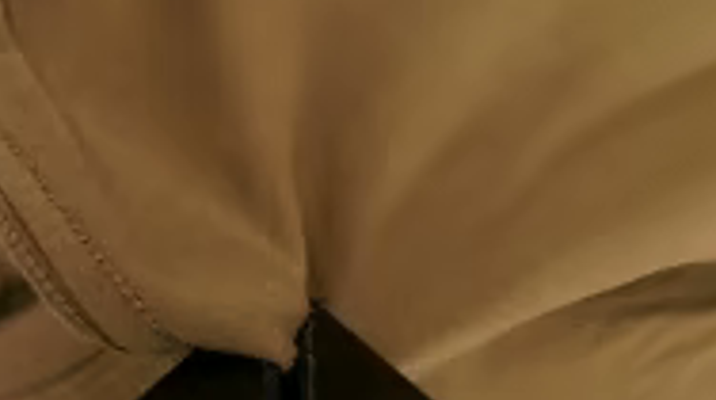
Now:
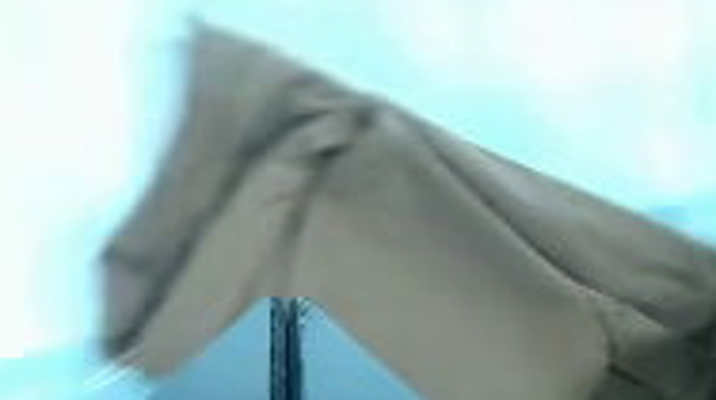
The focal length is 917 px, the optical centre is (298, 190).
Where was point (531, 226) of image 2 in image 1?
out of view
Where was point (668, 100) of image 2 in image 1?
out of view
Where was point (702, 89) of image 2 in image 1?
out of view
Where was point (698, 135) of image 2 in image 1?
out of view
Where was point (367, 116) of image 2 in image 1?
out of view
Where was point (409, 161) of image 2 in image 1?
out of view
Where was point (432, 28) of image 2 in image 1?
out of view
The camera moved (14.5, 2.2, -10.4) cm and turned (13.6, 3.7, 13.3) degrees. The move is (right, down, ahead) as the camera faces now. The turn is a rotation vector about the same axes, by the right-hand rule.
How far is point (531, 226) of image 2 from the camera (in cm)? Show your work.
Match in image 1: out of view, so can't triangulate
Estimated depth ≈ 45.6 cm
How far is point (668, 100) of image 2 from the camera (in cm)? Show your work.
Match in image 1: out of view, so can't triangulate
Estimated depth ≈ 51.4 cm
